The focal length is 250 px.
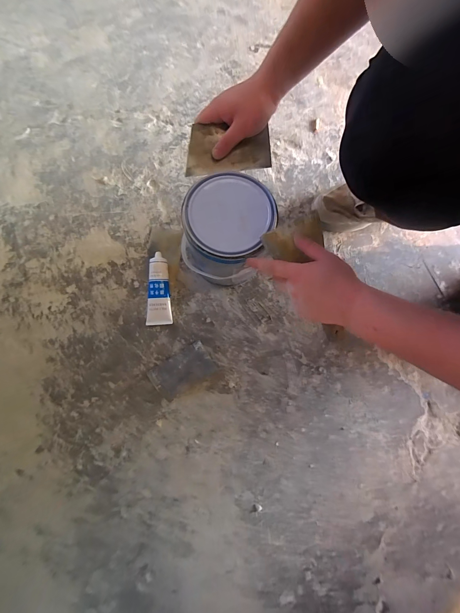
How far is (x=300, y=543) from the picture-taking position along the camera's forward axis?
467 mm

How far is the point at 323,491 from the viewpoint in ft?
1.573

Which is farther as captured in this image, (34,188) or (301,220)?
(34,188)

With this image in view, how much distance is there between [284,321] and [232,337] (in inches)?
4.57

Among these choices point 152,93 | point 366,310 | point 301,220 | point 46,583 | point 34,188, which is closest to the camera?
point 366,310

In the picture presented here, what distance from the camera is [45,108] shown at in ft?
1.987

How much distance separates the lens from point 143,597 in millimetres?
431

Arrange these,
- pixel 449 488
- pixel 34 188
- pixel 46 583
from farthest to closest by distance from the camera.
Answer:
1. pixel 34 188
2. pixel 449 488
3. pixel 46 583

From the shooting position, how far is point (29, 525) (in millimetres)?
445

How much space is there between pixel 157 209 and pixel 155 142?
17.2 cm

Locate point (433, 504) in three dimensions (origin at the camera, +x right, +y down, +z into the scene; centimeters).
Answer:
(38.7, 37.7, 48.5)

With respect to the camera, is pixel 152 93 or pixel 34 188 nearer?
pixel 34 188

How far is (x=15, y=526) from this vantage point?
0.444 metres

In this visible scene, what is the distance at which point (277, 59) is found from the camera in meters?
0.353

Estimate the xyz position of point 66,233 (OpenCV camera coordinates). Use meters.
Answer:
(-0.357, -0.160, 0.556)

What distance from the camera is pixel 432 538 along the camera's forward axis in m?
0.474

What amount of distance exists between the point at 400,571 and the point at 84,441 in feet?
2.059

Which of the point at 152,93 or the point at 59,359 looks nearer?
the point at 59,359

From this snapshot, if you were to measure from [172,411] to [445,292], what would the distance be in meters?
0.647

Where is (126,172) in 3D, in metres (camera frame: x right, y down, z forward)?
(-0.237, -0.309, 0.586)

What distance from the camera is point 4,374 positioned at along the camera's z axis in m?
0.497

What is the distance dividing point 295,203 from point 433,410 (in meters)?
0.531

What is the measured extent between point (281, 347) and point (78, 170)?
601 millimetres
